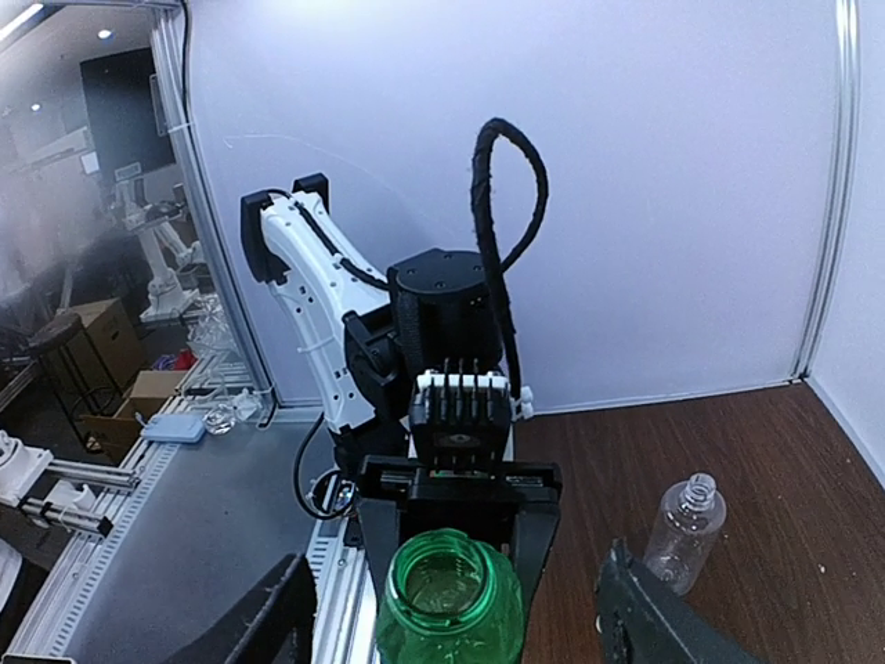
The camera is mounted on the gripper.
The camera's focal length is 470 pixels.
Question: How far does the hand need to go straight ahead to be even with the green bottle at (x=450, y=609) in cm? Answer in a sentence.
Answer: The green bottle at (x=450, y=609) is 0.5cm ahead.

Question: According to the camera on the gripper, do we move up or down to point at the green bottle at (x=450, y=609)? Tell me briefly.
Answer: Should be down.

